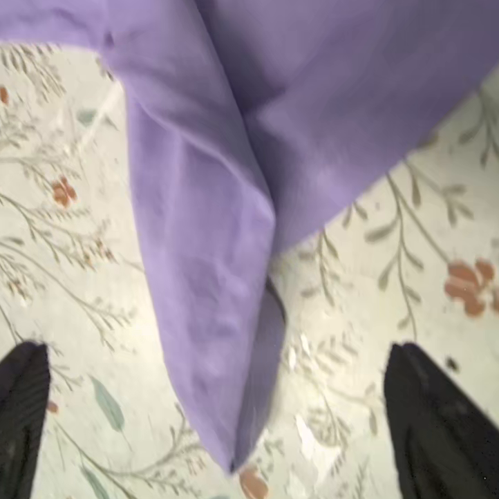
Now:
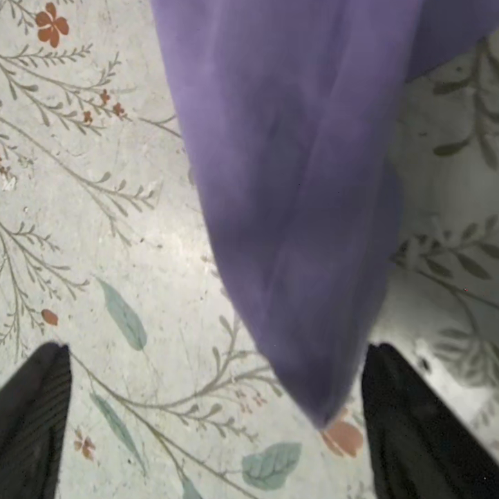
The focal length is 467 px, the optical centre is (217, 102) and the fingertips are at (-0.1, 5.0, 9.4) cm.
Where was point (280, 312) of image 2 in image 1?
[202, 399]
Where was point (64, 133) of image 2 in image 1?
[69, 267]
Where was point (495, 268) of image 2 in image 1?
[336, 368]
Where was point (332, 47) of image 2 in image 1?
[231, 241]
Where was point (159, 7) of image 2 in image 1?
[136, 207]
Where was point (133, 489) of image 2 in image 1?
out of view
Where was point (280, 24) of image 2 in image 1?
[204, 225]
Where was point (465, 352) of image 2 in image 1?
[323, 423]
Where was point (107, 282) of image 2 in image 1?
[96, 378]
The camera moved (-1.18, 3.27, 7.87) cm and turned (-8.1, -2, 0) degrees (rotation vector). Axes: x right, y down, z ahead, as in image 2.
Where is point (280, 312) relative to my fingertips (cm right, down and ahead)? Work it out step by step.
Match in image 1: (202, 399)
Lens distortion: small
Corrected for the turn = (202, 399) rotated by (8.1, 2, 0) degrees = (219, 313)
Parallax in x = 219 - 280 = -61 px
Pixels from centre = 219 - 217 = 2 px
Depth = (focal length * move right - pixels from centre * move ahead) / parallax = (467 * (-1.18) - 2 * 7.87) / (-61) = (-551.06 - 15.74) / (-61) = -566.8 / (-61) = 9.3 cm
Right of the camera ~ 1.3 cm
Down from the camera ~ 3.9 cm
Offset = (right, down, depth) - fingertips = (1.3, 3.9, 9.3) - (-0.1, 5.0, 9.4) = (1.4, -1.1, -0.1) cm
Between the fingers? maybe
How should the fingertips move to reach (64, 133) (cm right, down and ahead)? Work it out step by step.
Match in image 1: (69, 267)
Lens distortion: small, but non-square pixels can throw off triangulation
Estimated depth ~ 16.0 cm
Right of the camera = (x - centre x) * depth / focal length = (64 - 217) * 16.0 / 467 = -5.2 cm
Down from the camera = (y - centre y) * depth / focal length = (133 - 102) * 16.0 / 467 = 1.1 cm
Offset = (right, down, depth) - fingertips = (-5.2, 1.1, 16.0) - (-0.1, 5.0, 9.4) = (-5.1, -3.9, 6.6) cm
Between the fingers? no
